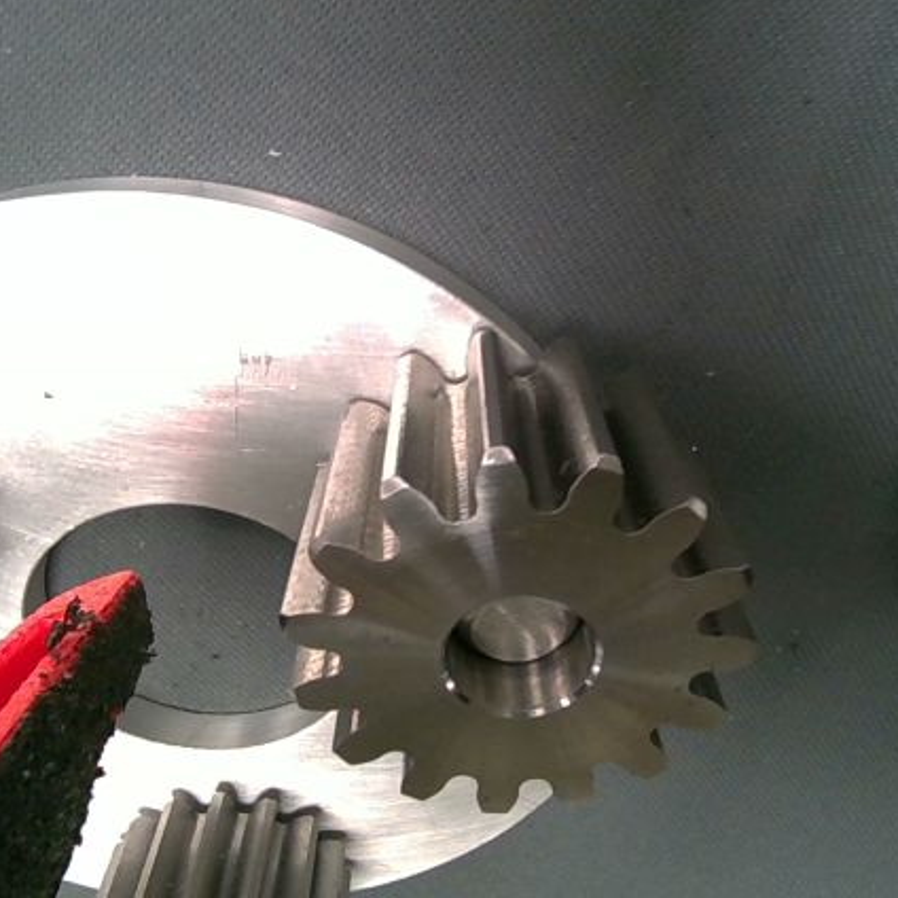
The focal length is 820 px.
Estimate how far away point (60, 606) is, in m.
0.083
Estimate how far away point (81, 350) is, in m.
0.104
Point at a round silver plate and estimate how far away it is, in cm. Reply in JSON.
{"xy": [136, 342], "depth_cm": 10.4}
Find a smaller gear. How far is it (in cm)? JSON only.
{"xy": [187, 850], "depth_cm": 13.4}
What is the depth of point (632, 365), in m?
0.116
